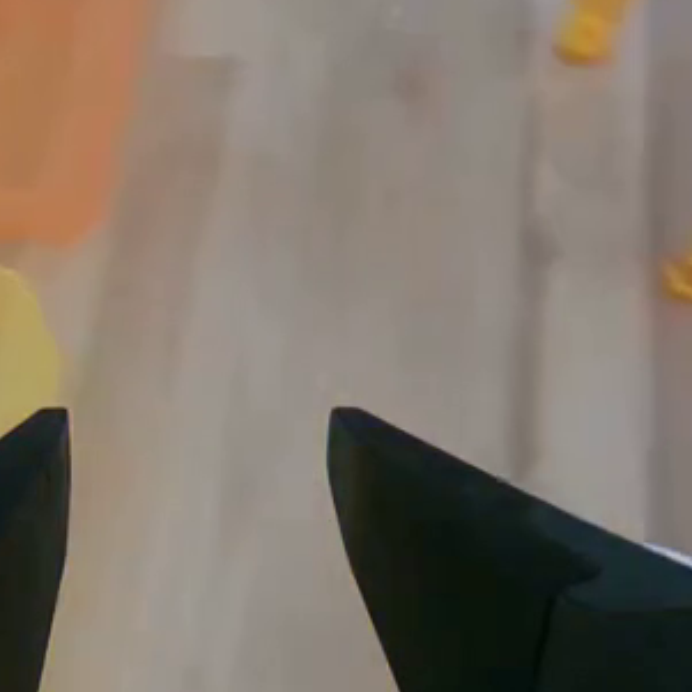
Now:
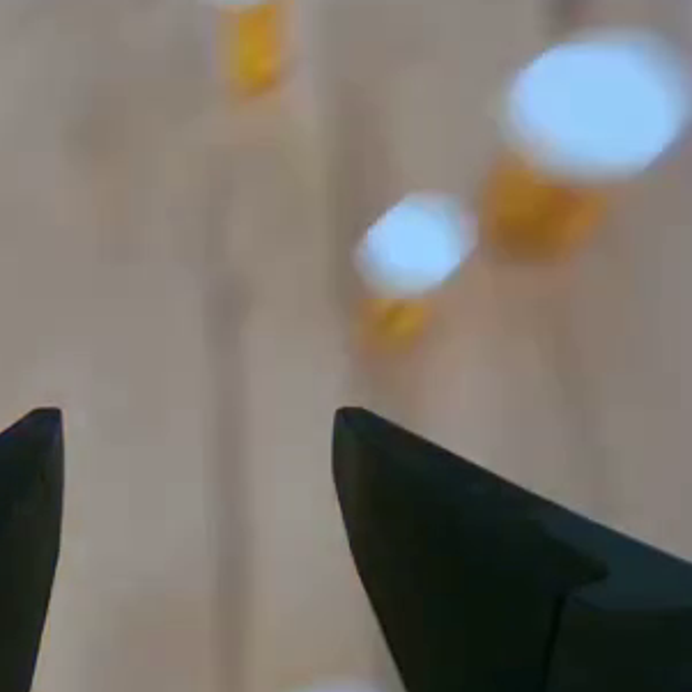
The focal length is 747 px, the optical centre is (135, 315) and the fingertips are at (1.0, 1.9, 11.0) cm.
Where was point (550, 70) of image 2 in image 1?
out of view
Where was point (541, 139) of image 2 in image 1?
out of view
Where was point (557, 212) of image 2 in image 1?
out of view
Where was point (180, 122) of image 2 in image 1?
[506, 84]
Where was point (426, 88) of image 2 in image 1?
out of view
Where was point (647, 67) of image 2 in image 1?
out of view
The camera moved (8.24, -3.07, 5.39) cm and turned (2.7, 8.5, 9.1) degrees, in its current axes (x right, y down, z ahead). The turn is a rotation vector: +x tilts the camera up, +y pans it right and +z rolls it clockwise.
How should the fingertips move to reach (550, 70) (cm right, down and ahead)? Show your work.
Match in image 1: out of view, so can't triangulate
Estimated depth ≈ 21.8 cm
Right of the camera ≈ 12.3 cm
Down from the camera ≈ -7.2 cm
From the fingertips = (right, down, depth) − fingertips = (12.3, -7.2, 21.8) − (1.0, 1.9, 11.0) = (11.3, -9.1, 10.8) cm
Between the fingers? no
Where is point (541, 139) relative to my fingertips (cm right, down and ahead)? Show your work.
Match in image 1: out of view, so can't triangulate
Estimated depth ≈ 21.1 cm
Right of the camera = (x − centre x) × depth ÷ focal length = (541 − 135) × 21.1 ÷ 747 = 11.5 cm
Down from the camera = (y − centre y) × depth ÷ focal length = (139 − 315) × 21.1 ÷ 747 = -5.0 cm
From the fingertips = (right, down, depth) − fingertips = (11.5, -5.0, 21.1) − (1.0, 1.9, 11.0) = (10.5, -6.9, 10.1) cm
Between the fingers? no
